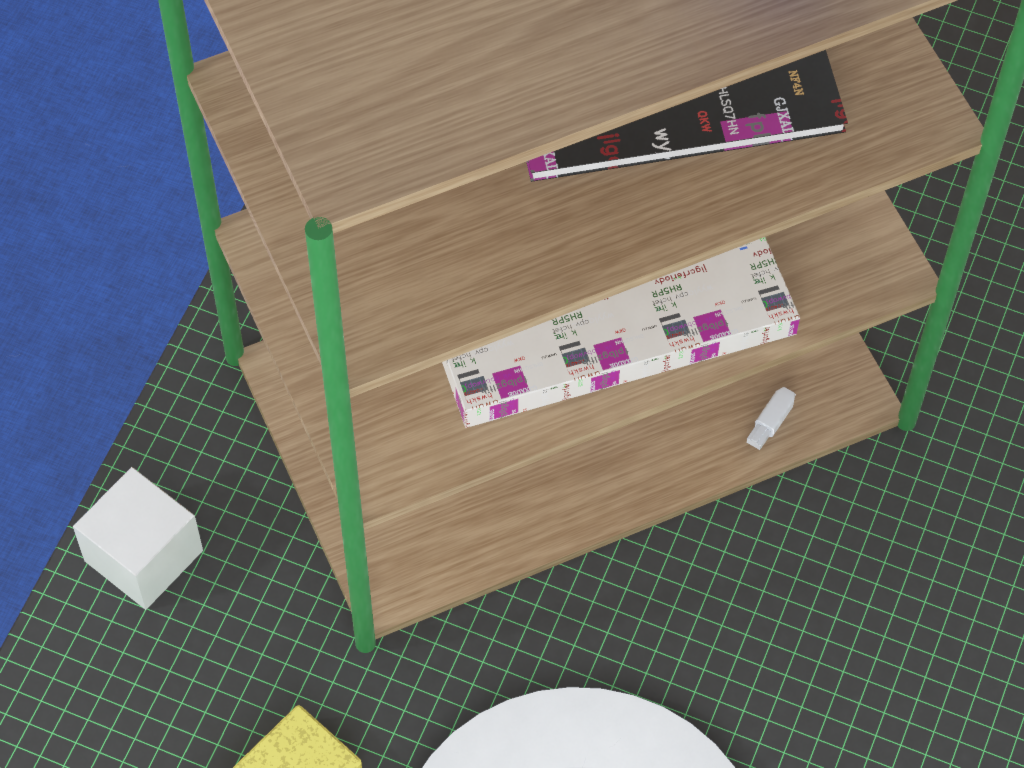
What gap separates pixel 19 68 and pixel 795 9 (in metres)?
1.833

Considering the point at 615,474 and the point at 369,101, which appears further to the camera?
the point at 615,474

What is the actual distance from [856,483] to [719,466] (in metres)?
0.102

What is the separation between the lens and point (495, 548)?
1.854 m

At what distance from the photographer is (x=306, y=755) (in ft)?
5.763

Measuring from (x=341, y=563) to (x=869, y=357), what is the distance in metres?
0.427

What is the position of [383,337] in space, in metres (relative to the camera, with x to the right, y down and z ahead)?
(-0.076, -0.027, 1.516)

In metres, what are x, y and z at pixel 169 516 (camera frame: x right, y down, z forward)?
(-0.241, 0.093, 1.808)

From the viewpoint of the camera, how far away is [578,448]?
189.3cm

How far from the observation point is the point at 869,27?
1406 mm

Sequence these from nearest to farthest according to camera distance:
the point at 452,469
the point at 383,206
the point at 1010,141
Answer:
1. the point at 383,206
2. the point at 452,469
3. the point at 1010,141

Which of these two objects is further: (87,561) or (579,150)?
(87,561)

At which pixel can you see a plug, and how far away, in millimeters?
(771,417), 1889 millimeters

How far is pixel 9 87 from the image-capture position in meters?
3.059

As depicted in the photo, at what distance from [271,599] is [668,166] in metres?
0.477

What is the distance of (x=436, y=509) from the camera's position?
186.8 centimetres

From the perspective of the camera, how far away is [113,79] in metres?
3.065

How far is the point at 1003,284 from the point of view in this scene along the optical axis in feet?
6.474
